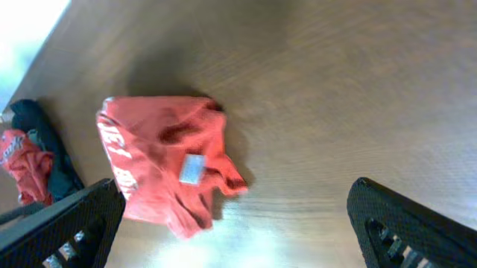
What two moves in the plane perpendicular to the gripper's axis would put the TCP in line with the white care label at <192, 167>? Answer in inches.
The gripper should go 2.1 in to the left and 3.4 in down.

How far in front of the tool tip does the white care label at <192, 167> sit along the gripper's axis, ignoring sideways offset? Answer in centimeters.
Roughly 17.2 cm.

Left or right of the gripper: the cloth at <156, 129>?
Left, no doubt.

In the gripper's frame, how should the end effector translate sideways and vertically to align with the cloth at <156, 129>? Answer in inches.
The in-plane displacement from the gripper axis to the cloth at <156, 129> amounts to 3.9 in to the left and 1.9 in down.

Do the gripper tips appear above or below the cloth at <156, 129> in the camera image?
The gripper tips appear below the cloth at <156, 129> in the camera image.

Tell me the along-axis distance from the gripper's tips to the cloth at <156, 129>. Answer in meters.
0.199 m or so.

